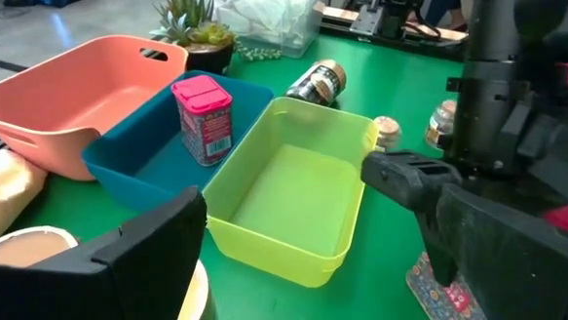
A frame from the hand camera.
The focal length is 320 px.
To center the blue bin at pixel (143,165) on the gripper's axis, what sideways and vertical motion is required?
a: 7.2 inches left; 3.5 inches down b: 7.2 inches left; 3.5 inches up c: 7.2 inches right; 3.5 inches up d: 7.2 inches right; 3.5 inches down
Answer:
a
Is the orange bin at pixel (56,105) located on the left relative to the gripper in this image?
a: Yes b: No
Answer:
a
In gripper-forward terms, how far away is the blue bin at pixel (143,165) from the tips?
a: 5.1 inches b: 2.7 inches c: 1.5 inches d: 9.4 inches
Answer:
d
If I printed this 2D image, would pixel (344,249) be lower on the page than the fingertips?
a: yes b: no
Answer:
a
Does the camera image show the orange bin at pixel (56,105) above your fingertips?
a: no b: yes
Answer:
b
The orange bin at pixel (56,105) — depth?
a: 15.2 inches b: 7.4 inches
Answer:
a
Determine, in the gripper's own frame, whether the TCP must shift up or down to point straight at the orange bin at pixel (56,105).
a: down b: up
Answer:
a
